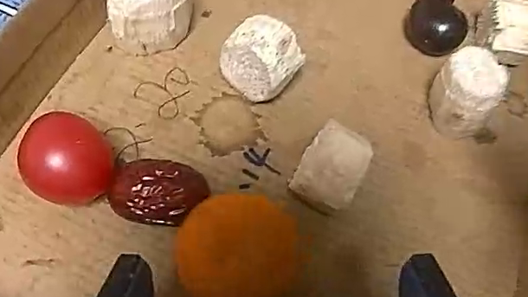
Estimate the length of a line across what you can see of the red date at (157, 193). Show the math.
True size ≈ 2.0 cm
Opposite edges: (155, 225), (161, 160)
Size in the image = √((161 − 155)² + (225 − 160)²) = 65 px
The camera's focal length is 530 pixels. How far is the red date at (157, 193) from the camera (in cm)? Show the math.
Distance = focal length × true size / size in the image = 530 × 2.0 / 65 = 16.3 cm
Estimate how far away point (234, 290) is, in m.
0.14
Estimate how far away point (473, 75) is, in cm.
18.6
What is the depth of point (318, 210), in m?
0.18
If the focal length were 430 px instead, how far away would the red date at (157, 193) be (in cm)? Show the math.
Distance = focal length × true size / size in the image = 430 × 2.0 / 65 = 13.2 cm
